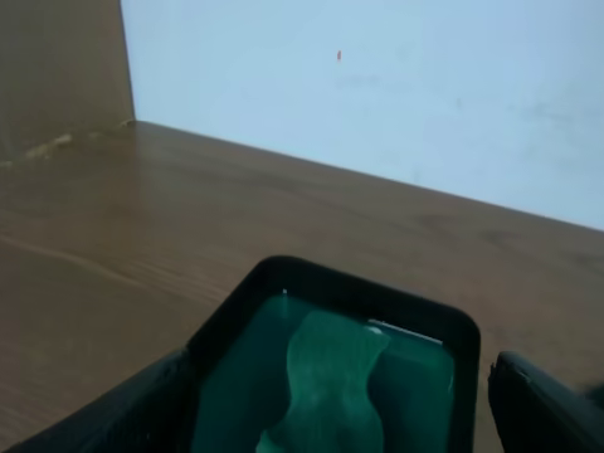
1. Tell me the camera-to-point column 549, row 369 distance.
Along the camera's viewing axis, point column 549, row 369 is 322 millimeters out.
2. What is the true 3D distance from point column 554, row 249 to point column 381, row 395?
distance from point column 554, row 249 to point column 381, row 395 is roughly 335 millimeters
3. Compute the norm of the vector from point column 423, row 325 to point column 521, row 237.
Straight-line distance, point column 423, row 325 to point column 521, row 237: 262 millimeters.
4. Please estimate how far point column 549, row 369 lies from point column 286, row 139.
The actual distance between point column 549, row 369 and point column 286, row 139 is close to 476 millimeters.
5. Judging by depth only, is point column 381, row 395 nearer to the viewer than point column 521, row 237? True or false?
True
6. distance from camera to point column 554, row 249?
Point column 554, row 249 lies at roughly 483 millimeters from the camera.
